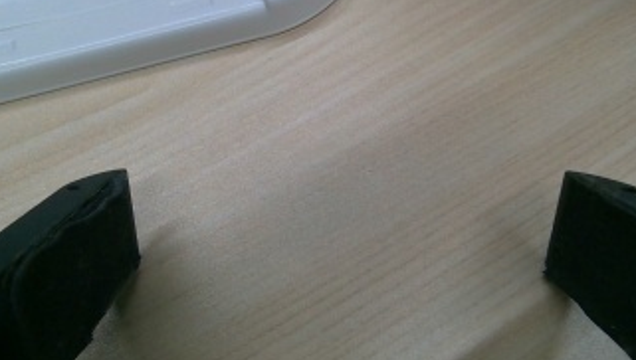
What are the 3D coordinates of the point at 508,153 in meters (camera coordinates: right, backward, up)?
(0.050, -0.114, 0.007)

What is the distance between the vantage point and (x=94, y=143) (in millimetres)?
112

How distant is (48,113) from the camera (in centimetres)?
11.5

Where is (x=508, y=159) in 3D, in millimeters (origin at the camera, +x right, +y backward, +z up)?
(49, -113, 5)

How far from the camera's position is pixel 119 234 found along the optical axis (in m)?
0.08

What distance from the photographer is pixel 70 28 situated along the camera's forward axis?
0.11 metres

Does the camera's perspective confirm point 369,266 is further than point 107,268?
Yes

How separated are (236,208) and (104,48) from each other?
5.7 centimetres

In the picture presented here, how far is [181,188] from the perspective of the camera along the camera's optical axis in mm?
107

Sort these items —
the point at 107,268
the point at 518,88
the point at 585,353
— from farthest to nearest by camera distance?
the point at 518,88, the point at 585,353, the point at 107,268

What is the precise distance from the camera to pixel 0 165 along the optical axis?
10.8 cm

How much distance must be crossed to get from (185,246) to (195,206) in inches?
0.40

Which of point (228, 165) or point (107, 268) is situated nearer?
point (107, 268)

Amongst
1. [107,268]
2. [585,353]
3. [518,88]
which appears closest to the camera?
[107,268]

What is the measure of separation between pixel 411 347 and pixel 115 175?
0.07 meters

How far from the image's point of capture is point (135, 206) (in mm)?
105

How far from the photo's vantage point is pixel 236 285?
98mm

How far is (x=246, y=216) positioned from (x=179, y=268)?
20 mm

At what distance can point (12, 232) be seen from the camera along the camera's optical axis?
62mm

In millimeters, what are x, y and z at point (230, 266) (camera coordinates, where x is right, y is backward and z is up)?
(-20, -100, -20)

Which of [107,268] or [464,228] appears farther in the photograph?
[464,228]

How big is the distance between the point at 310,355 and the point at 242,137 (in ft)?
0.18

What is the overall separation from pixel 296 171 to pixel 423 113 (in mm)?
39
